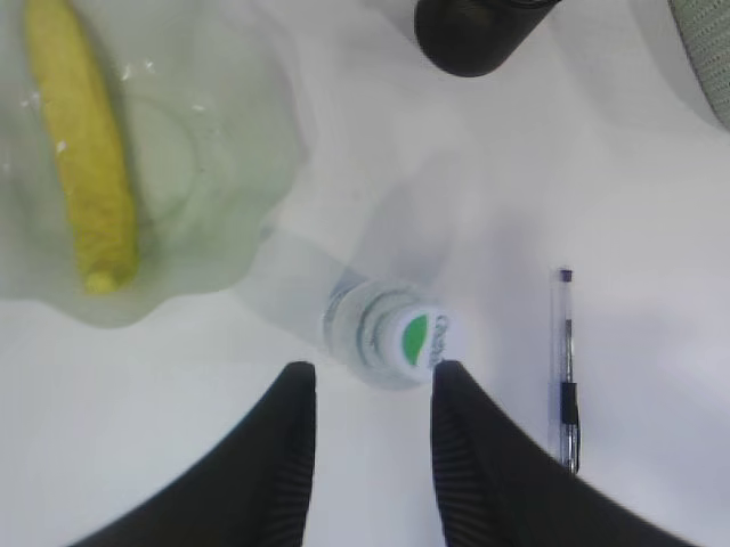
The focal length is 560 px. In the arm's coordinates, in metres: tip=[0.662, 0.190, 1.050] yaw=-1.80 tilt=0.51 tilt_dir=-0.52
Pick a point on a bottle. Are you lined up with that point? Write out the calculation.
Bottle: pixel (386, 331)
Spot straight below the gripper: (306, 346)
Gap right in the image ≈ 0.024 m
Gap up in the image ≈ 0.014 m
Image right, in the arm's axes = (cos(yaw), sin(yaw)) = (cos(-1.80), sin(-1.80)) = (-0.227, -0.974)
Image up, in the arm's axes = (-sin(yaw), cos(yaw)) = (0.974, -0.227)
Move = gap right * image right + gap up * image up = 0.024 * (-0.227, -0.974) + 0.014 * (0.974, -0.227) = (0.008, -0.027) m
New position = tip + move = (0.662, 0.190) + (0.008, -0.027) = (0.670, 0.163) m
Distance to move = sqrt(0.008^2 + (-0.027)^2) = 0.028 m
Lined up (within 0.02 m)? 0.028 >= 0.02, so no
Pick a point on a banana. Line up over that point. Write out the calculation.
Banana: pixel (82, 125)
Spot straight below the gripper: (306, 346)
Gap right in the image ≈ -0.137 m
Gap up in the image ≈ 0.130 m
Image right, in the arm's axes = (cos(yaw), sin(yaw)) = (cos(-1.80), sin(-1.80)) = (-0.227, -0.974)
Image up, in the arm's axes = (-sin(yaw), cos(yaw)) = (0.974, -0.227)
Move = gap right * image right + gap up * image up = -0.137 * (-0.227, -0.974) + 0.130 * (0.974, -0.227) = (0.158, 0.104) m
New position = tip + move = (0.662, 0.190) + (0.158, 0.104) = (0.820, 0.294) m
Distance to move = sqrt(0.158^2 + 0.104^2) = 0.189 m
Lined up before the move (within 0.02 m)? 0.189 >= 0.02, so no
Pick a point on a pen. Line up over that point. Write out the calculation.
Pen: pixel (568, 388)
Spot straight below the gripper: (306, 346)
Gap right in the image ≈ 0.189 m
Gap up in the image ≈ -0.028 m
Image right, in the arm's axes = (cos(yaw), sin(yaw)) = (cos(-1.80), sin(-1.80)) = (-0.227, -0.974)
Image up, in the arm's axes = (-sin(yaw), cos(yaw)) = (0.974, -0.227)
Move = gap right * image right + gap up * image up = 0.189 * (-0.227, -0.974) + (-0.028) * (0.974, -0.227) = (-0.070, -0.178) m
New position = tip + move = (0.662, 0.190) + (-0.070, -0.178) = (0.592, 0.012) m
Distance to move = sqrt((-0.070)^2 + (-0.178)^2) = 0.191 m
Lined up before the move (within 0.02 m)? 0.191 >= 0.02, so no
